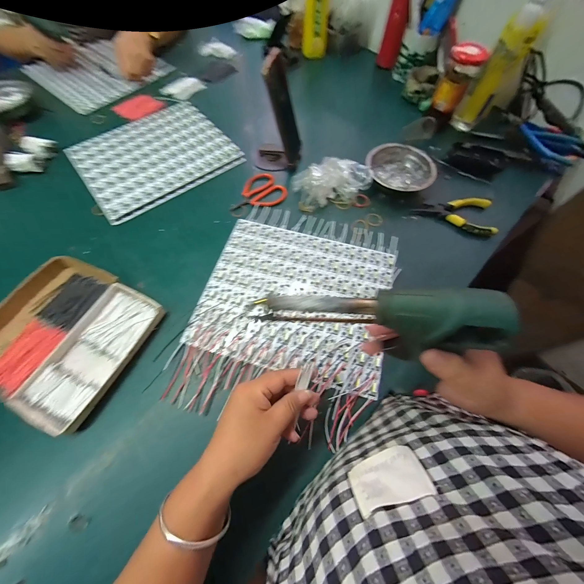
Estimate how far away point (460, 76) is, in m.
0.480
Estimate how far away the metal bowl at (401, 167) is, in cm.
49.2
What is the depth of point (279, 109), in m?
0.416
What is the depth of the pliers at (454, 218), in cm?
45.6
